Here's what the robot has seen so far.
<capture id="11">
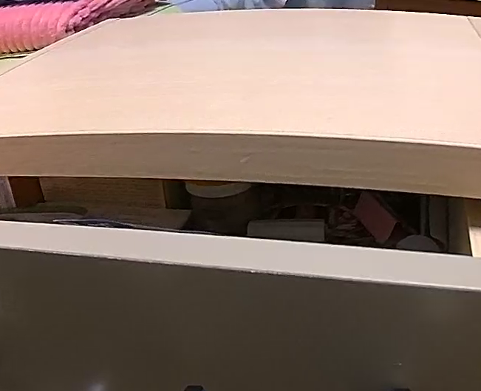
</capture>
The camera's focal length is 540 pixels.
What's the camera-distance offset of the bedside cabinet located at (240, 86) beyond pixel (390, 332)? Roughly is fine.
0.19 m.
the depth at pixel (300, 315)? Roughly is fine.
The depth is 0.13 m.
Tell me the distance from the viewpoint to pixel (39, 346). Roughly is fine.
The depth is 0.16 m.
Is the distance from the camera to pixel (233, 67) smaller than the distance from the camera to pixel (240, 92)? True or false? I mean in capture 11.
false
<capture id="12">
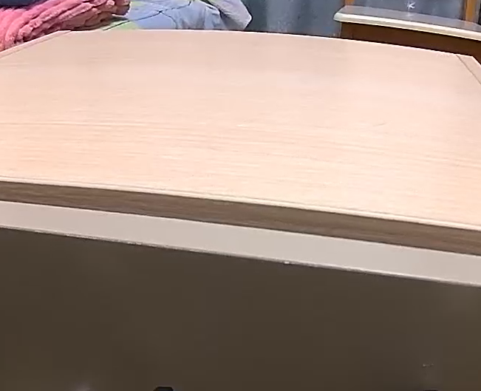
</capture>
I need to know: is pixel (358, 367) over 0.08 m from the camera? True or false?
true
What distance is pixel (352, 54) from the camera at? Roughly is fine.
Estimated at 0.42 m.
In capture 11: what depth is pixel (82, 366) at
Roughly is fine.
The depth is 0.16 m.
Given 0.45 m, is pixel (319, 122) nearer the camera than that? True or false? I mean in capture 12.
true
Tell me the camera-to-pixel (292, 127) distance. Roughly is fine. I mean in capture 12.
0.25 m, roughly.
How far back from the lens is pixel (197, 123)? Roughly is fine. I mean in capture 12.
It's roughly 0.26 m from the lens.
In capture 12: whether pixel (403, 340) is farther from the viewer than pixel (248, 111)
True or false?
false
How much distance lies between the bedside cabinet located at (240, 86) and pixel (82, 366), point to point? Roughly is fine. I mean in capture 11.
Looks like 0.20 m.
